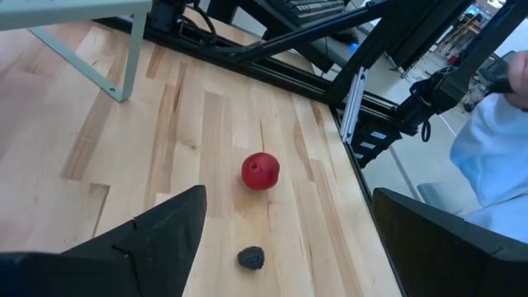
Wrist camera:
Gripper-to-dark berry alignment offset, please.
left by 2.6 centimetres and down by 13.4 centimetres
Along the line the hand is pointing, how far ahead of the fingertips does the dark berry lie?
11.6 centimetres
